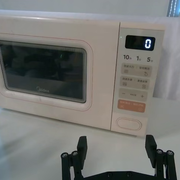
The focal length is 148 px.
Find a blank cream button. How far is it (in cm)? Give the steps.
Pixel: (129, 124)
Edges: (116, 121), (141, 126)
Size in the image = √((141 - 116)² + (126 - 121)²) = 25 px
Physical size ≈ 5.9 cm
Depth = focal length · physical size / size in the image = 148 · 5.9 / 25 = 34.9 cm
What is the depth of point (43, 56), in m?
0.327
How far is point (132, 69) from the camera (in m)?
0.293
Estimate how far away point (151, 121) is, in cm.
42.9
